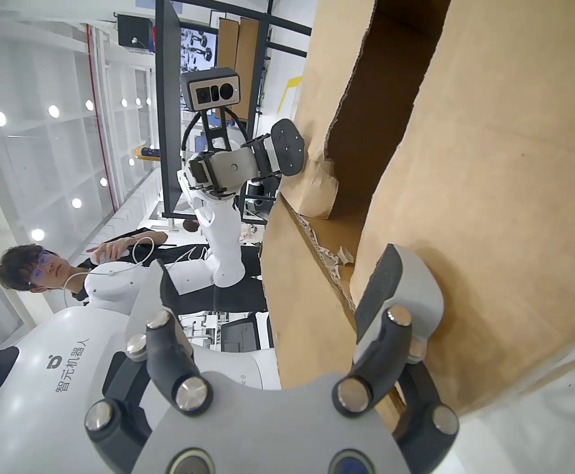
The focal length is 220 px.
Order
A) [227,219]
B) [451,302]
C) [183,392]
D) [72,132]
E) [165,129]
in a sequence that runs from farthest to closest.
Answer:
[72,132], [165,129], [227,219], [451,302], [183,392]

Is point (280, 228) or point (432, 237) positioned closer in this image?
point (432, 237)

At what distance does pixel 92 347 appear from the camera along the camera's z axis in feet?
1.020

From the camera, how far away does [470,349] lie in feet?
0.301

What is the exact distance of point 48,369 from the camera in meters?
0.269

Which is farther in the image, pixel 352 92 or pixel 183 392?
pixel 352 92

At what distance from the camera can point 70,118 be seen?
12.618 ft

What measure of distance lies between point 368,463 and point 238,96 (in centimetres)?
32.5

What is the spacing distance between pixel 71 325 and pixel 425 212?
0.489 meters

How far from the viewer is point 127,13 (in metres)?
2.536

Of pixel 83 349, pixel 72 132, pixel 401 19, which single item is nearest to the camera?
pixel 401 19

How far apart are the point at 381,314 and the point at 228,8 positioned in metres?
0.930

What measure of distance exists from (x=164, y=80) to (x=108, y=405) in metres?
0.922

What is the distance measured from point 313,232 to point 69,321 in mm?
415

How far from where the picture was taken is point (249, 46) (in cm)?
69.6

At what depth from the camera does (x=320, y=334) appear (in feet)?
0.599

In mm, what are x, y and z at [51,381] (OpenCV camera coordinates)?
(-299, 188, 259)

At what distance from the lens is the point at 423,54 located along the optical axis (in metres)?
0.266

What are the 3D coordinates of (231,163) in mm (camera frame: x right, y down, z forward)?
(-62, -85, 261)

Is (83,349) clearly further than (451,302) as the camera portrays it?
Yes

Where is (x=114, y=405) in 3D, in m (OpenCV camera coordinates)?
(-0.050, 0.051, 0.062)

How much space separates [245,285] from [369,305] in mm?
868

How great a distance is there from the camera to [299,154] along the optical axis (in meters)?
0.243
